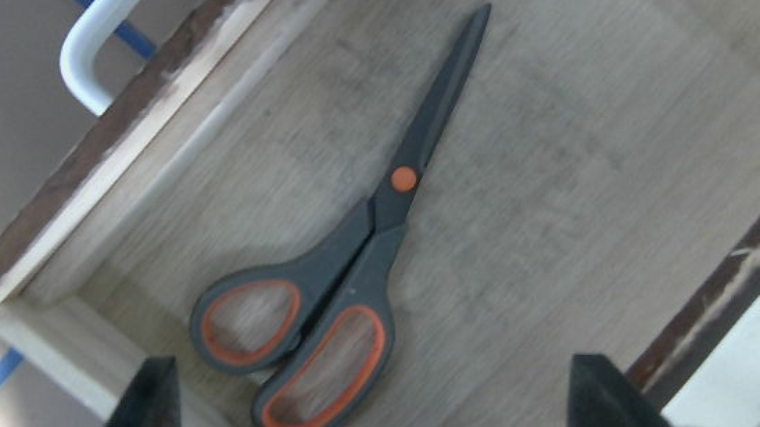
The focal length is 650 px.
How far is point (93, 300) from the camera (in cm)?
26.4
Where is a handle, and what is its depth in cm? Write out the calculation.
Position in the image: (330, 373)
Endpoints: (319, 320), (383, 367)
Apparent span = √((383 − 319)² + (367 − 320)²) = 79 px
Physical span ≈ 3.2 cm
Depth = focal length × physical span ÷ apparent span = 650 × 3.2 ÷ 79 = 26.3 cm
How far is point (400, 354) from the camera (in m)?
0.270
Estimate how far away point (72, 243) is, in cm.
22.6
